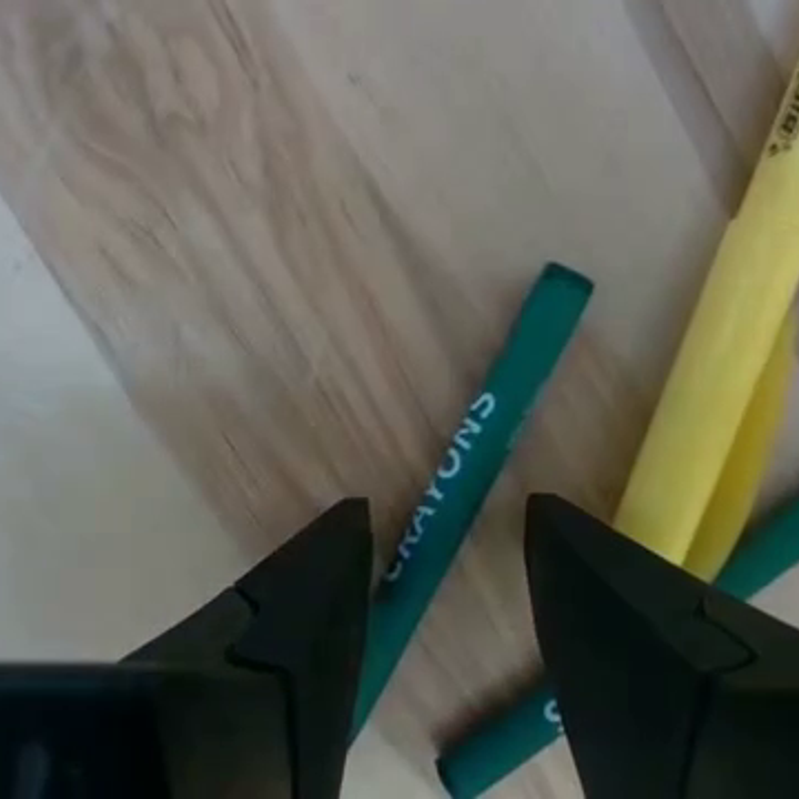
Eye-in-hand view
- What left/right and up/down correction puts the green crayon dead ahead of the jaws? Reply in plain English.
- Translate 0.003 m right and 0.011 m up.
- How do I get my jaws over to the yellow highlighter? Need all three directions. Reply in plain English.
- 0.041 m right, 0.037 m up and 0.000 m forward to get there.
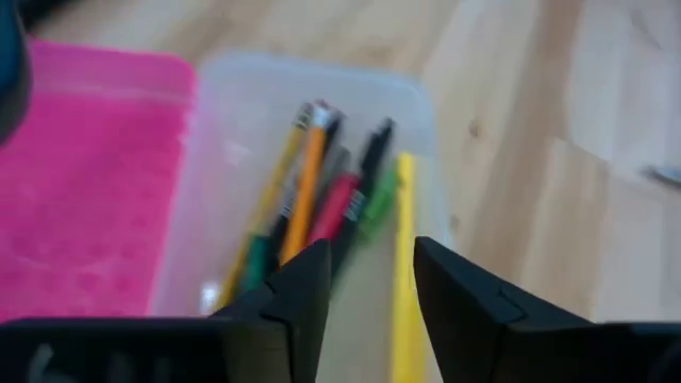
- What left/right and up/down correction puts the yellow pencil at pixel 404,265 dead ahead of the jaws? Reply in plain English.
- Translate 0.023 m right and 0.044 m down.
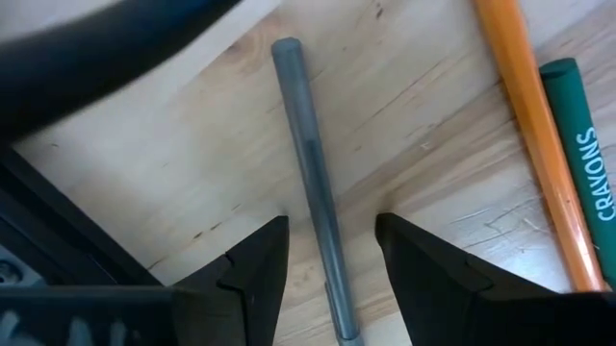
- What left/right and up/down correction puts the grey pencil at pixel 309,173 dead ahead of the jaws? Reply in plain English.
- Translate 0.010 m left and 0.024 m up.
